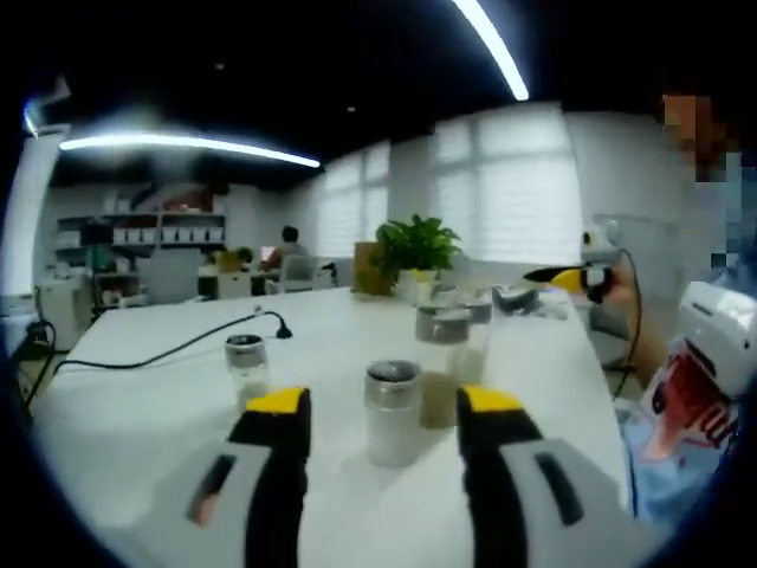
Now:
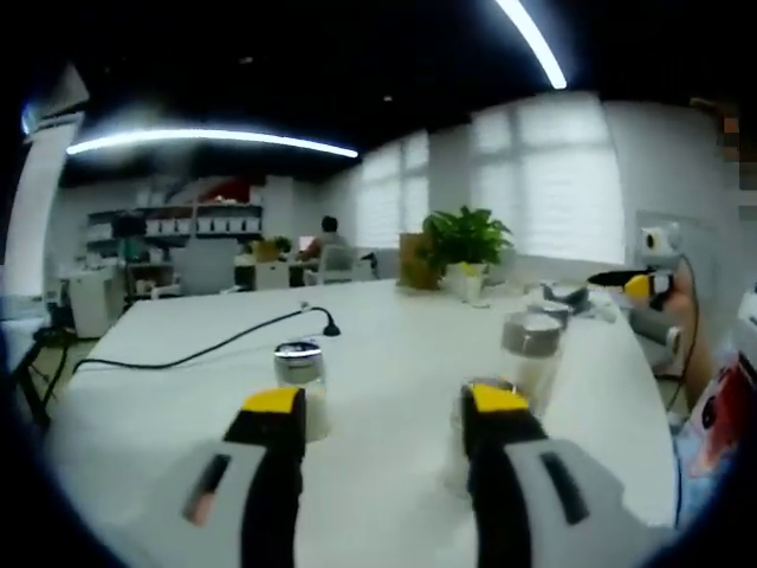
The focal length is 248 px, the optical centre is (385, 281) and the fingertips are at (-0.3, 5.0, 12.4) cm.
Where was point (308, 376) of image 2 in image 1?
[252, 361]
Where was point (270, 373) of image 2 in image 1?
[224, 363]
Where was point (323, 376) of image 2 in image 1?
[266, 364]
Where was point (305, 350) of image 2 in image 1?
[250, 342]
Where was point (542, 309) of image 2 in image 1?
[464, 305]
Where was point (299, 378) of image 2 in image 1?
[244, 362]
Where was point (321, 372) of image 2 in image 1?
[264, 359]
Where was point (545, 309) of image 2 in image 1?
[467, 304]
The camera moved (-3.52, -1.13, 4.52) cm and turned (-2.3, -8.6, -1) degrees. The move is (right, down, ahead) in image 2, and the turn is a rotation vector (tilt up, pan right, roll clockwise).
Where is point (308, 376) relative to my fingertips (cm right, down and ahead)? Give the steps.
Match in image 1: (252, 361)
Lens distortion: too large to triangulate
Estimated depth ≈ 19.0 cm
Right of the camera ≈ -6.5 cm
Down from the camera ≈ 8.0 cm
Offset = (right, down, depth) − fingertips = (-6.5, 8.0, 19.0) − (-0.3, 5.0, 12.4) = (-6.2, 3.0, 6.6) cm
Between the fingers? no
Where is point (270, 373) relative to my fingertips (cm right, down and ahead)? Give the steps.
Match in image 1: (224, 363)
Lens distortion: too large to triangulate
Estimated depth ≈ 31.6 cm
Right of the camera ≈ -16.9 cm
Down from the camera ≈ 13.4 cm
Offset = (right, down, depth) − fingertips = (-16.9, 13.4, 31.6) − (-0.3, 5.0, 12.4) = (-16.6, 8.4, 19.2) cm
Between the fingers? no
